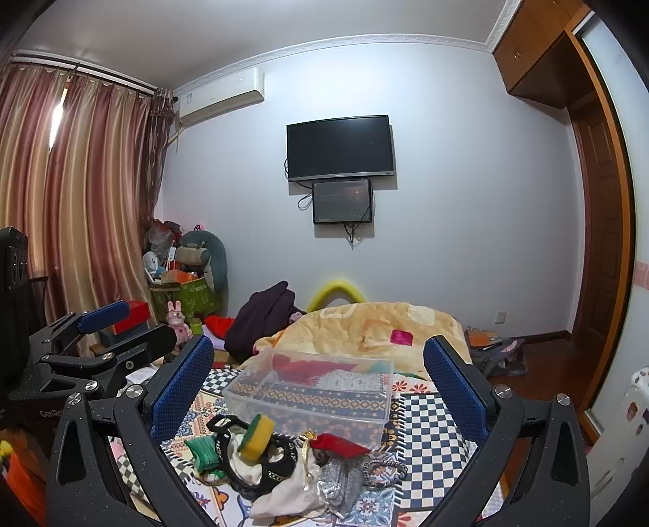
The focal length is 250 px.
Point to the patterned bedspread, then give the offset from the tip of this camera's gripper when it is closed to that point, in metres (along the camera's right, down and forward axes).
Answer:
(430,410), offset (0.198, 0.211, 0.229)

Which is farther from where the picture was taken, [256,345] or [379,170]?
[379,170]

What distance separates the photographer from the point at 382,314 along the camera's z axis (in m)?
0.965

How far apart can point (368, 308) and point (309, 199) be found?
102.3 cm

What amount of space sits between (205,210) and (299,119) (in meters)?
1.081

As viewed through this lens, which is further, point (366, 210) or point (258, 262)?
point (258, 262)

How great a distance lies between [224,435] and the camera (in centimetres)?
27.2

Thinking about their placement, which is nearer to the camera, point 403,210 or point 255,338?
point 255,338

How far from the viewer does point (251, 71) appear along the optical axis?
4.997 ft

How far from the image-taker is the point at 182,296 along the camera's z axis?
1594 millimetres

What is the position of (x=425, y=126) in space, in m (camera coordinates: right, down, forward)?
(0.763, -1.008, 1.445)

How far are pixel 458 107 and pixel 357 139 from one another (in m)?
0.850

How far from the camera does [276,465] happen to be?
23.1 centimetres

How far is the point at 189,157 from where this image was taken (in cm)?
193.4

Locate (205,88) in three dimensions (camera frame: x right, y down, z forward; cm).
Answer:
(-100.1, -161.0, 164.7)

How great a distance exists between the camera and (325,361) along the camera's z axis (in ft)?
1.504

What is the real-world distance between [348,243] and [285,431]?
4.899 ft

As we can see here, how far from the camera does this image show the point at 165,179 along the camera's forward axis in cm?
203.8
